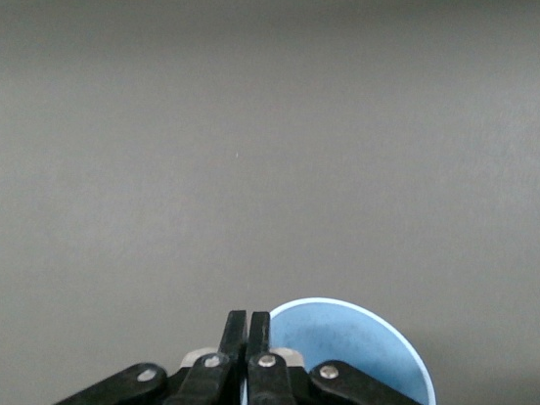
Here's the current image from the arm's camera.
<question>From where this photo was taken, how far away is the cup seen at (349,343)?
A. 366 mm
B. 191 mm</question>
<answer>B. 191 mm</answer>
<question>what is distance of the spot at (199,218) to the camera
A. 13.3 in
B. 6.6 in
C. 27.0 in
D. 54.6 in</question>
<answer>A. 13.3 in</answer>
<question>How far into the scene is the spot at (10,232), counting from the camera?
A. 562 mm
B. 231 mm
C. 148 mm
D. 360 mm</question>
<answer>D. 360 mm</answer>
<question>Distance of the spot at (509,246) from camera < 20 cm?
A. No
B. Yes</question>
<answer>A. No</answer>
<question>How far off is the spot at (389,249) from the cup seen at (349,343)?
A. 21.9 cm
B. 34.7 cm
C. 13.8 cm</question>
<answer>C. 13.8 cm</answer>
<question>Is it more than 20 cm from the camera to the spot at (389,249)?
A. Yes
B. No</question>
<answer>A. Yes</answer>
